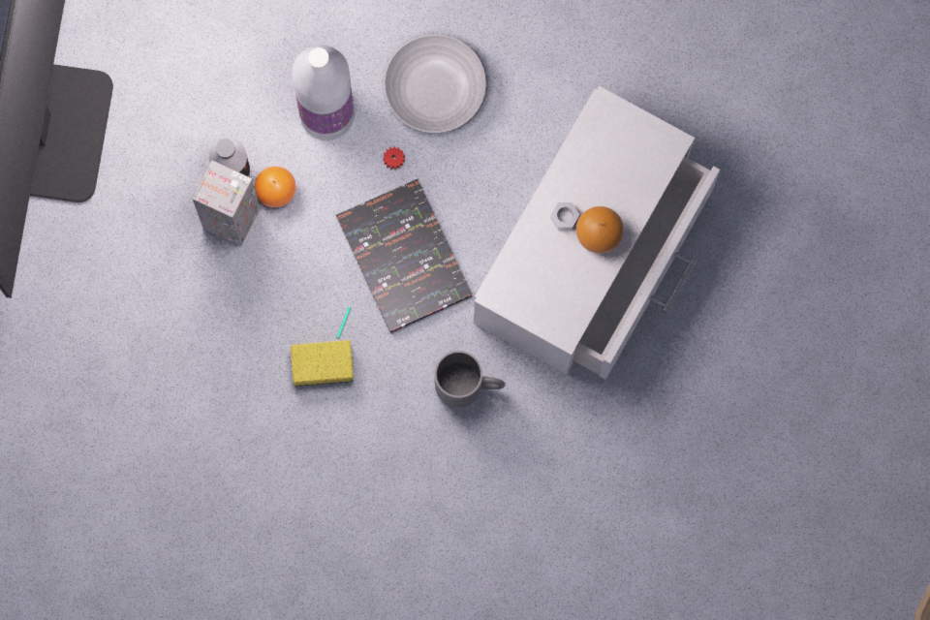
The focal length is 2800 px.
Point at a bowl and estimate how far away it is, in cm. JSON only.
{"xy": [434, 83], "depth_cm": 451.6}
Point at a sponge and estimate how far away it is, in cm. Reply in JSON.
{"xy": [322, 362], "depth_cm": 439.2}
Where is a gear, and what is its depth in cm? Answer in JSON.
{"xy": [393, 154], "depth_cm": 447.8}
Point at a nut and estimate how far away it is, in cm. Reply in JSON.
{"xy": [560, 224], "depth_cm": 428.2}
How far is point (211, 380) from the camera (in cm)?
441.8
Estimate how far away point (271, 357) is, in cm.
442.6
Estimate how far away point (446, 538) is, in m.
4.369
